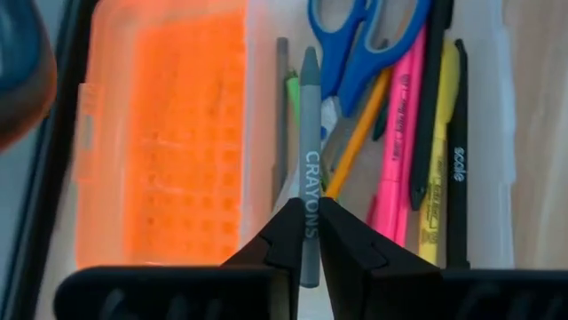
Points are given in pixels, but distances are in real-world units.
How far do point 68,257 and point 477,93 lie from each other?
13.68 inches

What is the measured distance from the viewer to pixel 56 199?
0.27 meters

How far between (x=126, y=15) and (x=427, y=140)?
248 millimetres

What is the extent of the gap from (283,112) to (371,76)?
6.0cm

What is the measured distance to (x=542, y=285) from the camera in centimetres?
3.5

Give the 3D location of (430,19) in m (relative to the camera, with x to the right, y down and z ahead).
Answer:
(0.080, -0.079, 0.157)

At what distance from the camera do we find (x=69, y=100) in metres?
0.27

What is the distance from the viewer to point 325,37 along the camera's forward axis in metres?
0.18

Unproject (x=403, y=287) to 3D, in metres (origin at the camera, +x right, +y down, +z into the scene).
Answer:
(0.018, 0.019, 0.044)

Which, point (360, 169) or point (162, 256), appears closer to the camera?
point (360, 169)

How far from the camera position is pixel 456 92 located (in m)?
0.16

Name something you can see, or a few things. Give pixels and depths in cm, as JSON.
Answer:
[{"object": "supply box", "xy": [497, 106], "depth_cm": 13.9}, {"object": "grey crayon", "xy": [309, 133], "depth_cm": 9.8}]

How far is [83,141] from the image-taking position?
22.7 centimetres

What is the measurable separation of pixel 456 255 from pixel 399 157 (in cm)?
6.0

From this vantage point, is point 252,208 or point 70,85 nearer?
point 252,208

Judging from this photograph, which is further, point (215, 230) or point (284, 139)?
point (215, 230)

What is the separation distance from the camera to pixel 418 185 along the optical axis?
0.516ft

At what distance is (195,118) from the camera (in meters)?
0.23
